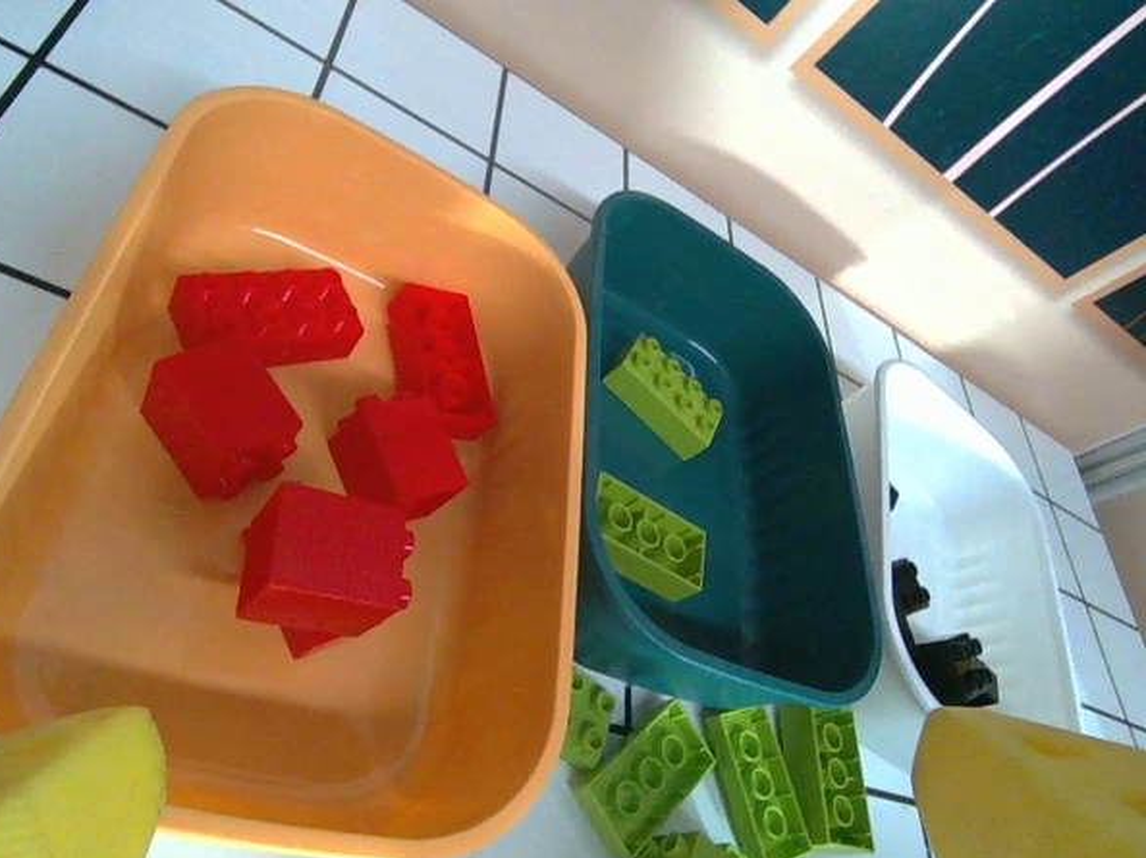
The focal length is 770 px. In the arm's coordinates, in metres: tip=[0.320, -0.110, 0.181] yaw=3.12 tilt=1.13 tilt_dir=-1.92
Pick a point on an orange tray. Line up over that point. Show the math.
Orange tray: at (80, 579)
Where the gripper would land: (261, 833)
Offset right in the picture ≈ -0.049 m
Offset up in the picture ≈ 0.071 m
Picture right, in the arm's axes = (cos(yaw), sin(yaw)) = (cos(3.12), sin(3.12)) = (-1.000, 0.022)
Picture up, in the arm's axes = (-sin(yaw), cos(yaw)) = (-0.022, -1.000)
Move = offset right × picture right + offset up × picture up = -0.049 × (-1.000, 0.022) + 0.071 × (-0.022, -1.000) = (0.047, -0.072) m
Target = tip + move = (0.320, -0.110) + (0.047, -0.072) = (0.367, -0.182) m
Length of the move = √(0.047² + (-0.072)²) = 0.086 m
Lined up before the move (within 0.02 m)? 0.086 ≥ 0.02, so no
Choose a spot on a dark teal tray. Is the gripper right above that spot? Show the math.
Dark teal tray: at (784, 621)
Where the gripper would land: (261, 833)
Offset right in the picture ≈ 0.246 m
Offset up in the picture ≈ 0.115 m
Picture right, in the arm's axes = (cos(yaw), sin(yaw)) = (cos(3.12), sin(3.12)) = (-1.000, 0.022)
Picture up, in the arm's axes = (-sin(yaw), cos(yaw)) = (-0.022, -1.000)
Move = offset right × picture right + offset up × picture up = 0.246 × (-1.000, 0.022) + 0.115 × (-0.022, -1.000) = (-0.249, -0.110) m
Target = tip + move = (0.320, -0.110) + (-0.249, -0.110) = (0.071, -0.220) m
Length of the move = √((-0.249)² + (-0.110)²) = 0.272 m
Lined up (within 0.02 m)? 0.272 ≥ 0.02, so no
